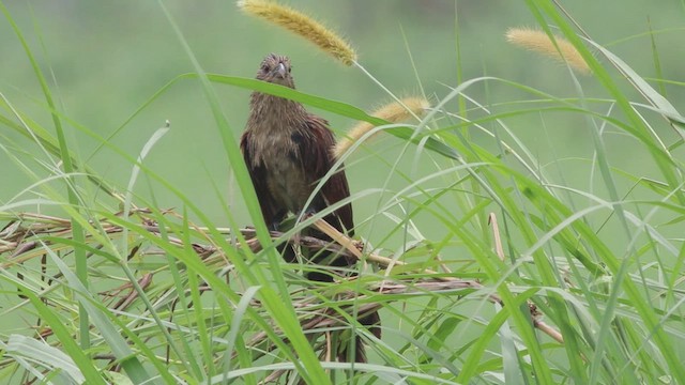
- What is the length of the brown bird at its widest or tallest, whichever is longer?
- 35 cm
